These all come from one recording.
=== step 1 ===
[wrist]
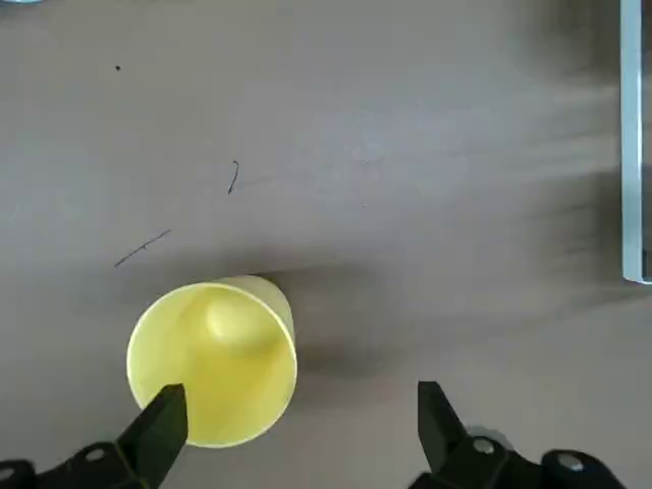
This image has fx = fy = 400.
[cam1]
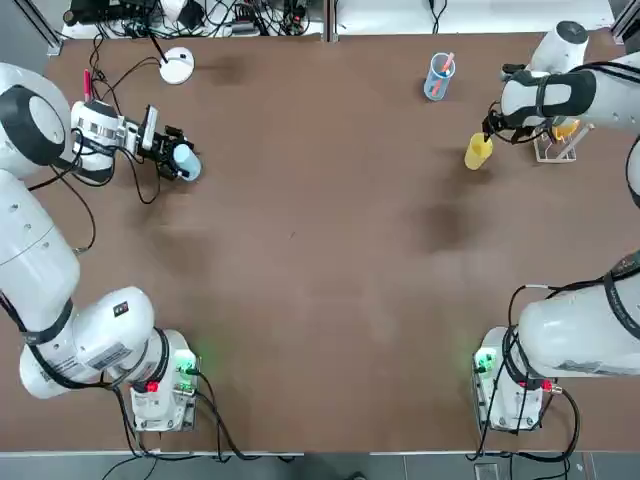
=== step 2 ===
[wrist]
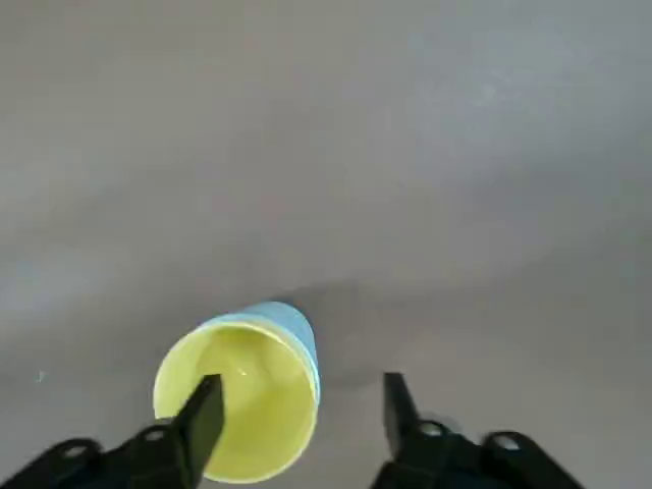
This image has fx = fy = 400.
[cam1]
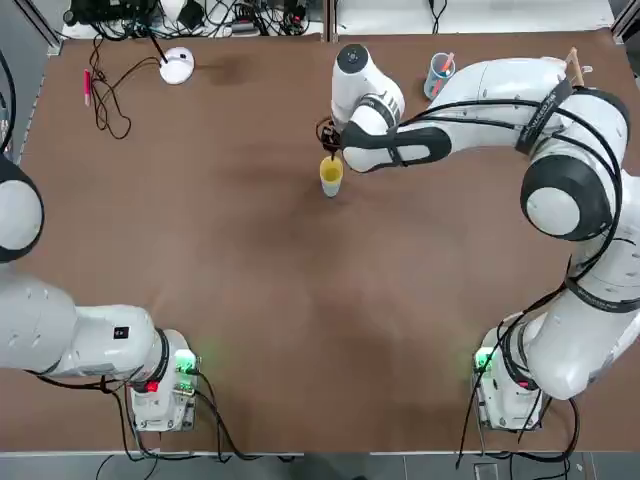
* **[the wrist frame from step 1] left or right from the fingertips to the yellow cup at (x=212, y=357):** Left
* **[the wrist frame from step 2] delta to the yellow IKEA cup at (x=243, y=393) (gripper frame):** 3.9cm to the left, 3.6cm down and 6.4cm forward
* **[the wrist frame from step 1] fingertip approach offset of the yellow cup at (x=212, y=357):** 8.1cm
